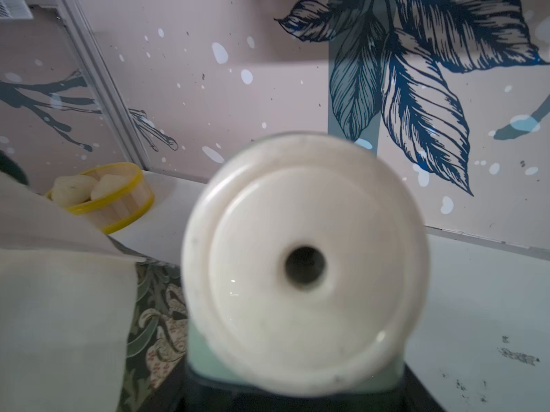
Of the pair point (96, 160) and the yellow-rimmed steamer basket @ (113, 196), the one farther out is point (96, 160).
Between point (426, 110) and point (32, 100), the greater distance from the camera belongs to point (32, 100).
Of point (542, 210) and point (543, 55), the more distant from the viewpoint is point (542, 210).
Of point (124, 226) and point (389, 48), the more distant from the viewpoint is point (124, 226).
